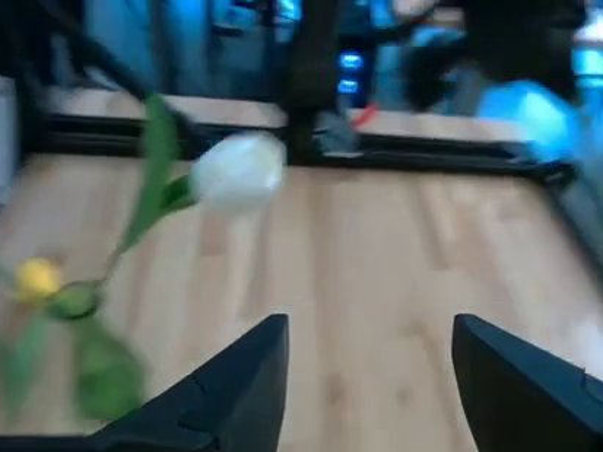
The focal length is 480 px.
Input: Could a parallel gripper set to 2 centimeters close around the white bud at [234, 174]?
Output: No.
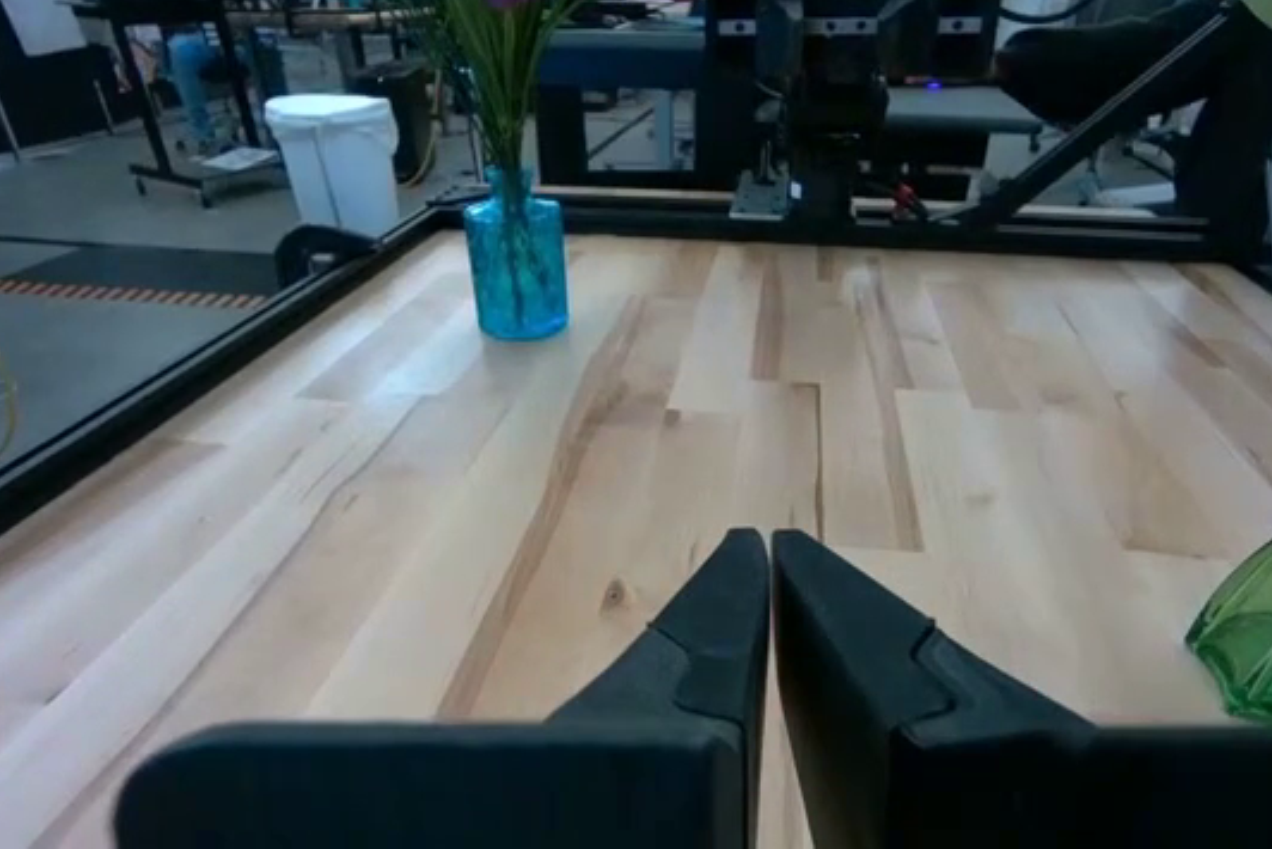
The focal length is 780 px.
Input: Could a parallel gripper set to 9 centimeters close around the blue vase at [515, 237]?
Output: Yes.
